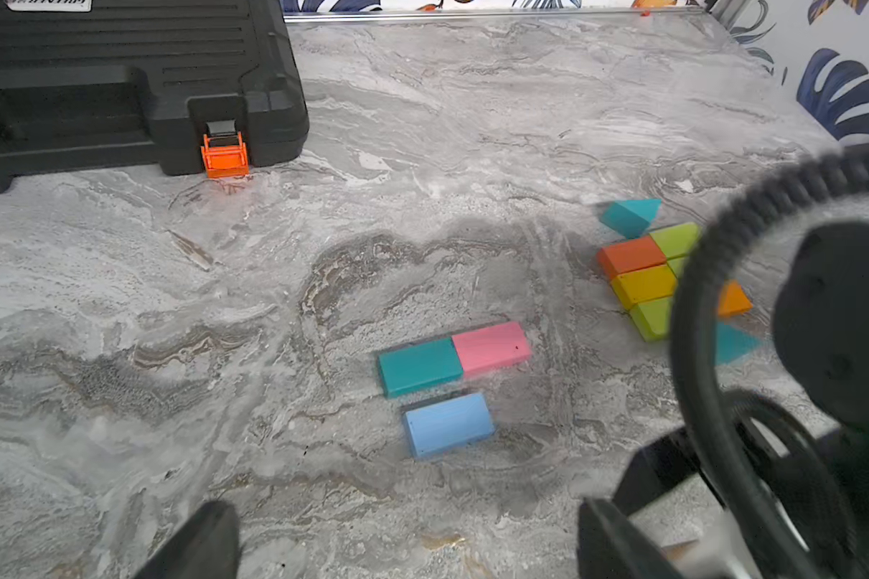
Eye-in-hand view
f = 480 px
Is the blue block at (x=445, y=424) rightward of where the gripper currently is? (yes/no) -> Yes.
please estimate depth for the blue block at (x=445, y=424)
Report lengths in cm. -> Approximately 35.0 cm.
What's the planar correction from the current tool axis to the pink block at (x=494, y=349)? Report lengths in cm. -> Right by 6.6 cm and down by 14.3 cm.
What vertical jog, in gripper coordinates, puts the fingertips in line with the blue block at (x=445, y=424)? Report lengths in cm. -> Down by 17.2 cm.
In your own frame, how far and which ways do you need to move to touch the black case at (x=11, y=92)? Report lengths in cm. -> Left by 30.7 cm, up by 2.6 cm and forward by 32.1 cm.
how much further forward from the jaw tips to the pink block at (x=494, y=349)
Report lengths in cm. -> Approximately 24.4 cm.
